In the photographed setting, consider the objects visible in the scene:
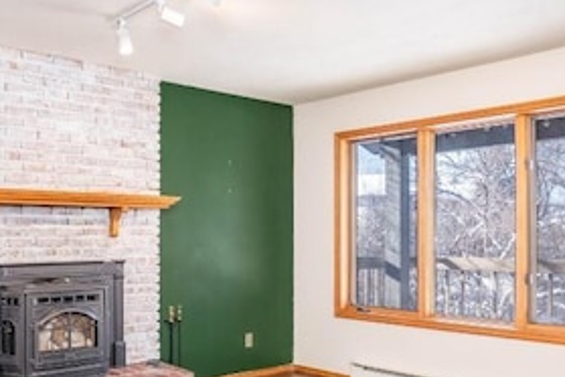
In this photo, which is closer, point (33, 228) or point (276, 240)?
point (33, 228)

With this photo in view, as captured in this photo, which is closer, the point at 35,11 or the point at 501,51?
the point at 35,11

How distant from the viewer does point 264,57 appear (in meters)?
4.85

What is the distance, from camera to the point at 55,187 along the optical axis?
464 cm

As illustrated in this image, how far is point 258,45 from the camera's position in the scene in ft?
14.9

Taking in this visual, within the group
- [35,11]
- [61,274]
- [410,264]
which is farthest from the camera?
[410,264]

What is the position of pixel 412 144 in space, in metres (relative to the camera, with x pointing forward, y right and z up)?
(5.79, 1.07, 0.34)

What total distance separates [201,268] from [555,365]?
9.30 feet

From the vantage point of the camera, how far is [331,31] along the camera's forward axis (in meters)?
4.30

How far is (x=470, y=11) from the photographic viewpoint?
4.03 meters

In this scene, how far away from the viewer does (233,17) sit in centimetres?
398

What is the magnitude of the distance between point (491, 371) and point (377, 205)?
1779mm

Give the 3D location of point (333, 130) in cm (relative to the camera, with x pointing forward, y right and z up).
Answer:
(625, 44, 51)

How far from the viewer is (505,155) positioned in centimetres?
521

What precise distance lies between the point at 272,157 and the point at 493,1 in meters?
2.86

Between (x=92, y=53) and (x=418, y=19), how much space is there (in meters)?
2.20

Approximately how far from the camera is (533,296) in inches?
194

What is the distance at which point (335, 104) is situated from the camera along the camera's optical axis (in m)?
6.27

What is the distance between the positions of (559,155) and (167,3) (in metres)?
2.97

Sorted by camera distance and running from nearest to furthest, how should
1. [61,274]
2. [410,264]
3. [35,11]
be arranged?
[35,11] < [61,274] < [410,264]

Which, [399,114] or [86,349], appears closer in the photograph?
[86,349]

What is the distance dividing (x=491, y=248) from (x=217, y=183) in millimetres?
2324

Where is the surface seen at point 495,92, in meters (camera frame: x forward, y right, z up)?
(5.16, 1.54, 0.67)
